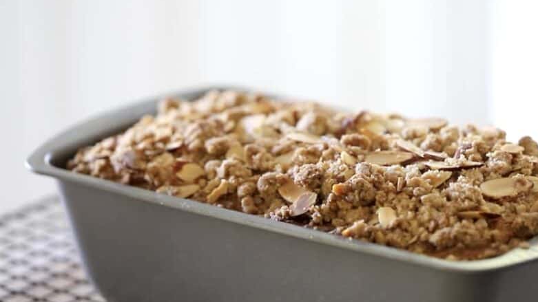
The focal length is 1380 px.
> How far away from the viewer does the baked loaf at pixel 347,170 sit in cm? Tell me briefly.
Close to 52.7 cm.
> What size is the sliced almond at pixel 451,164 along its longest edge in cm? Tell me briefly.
I make the sliced almond at pixel 451,164 about 2.2 cm.
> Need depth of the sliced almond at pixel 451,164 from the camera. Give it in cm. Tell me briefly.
Depth: 52.5 cm.
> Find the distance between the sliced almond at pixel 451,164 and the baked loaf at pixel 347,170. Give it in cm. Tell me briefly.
Around 4.0 cm.
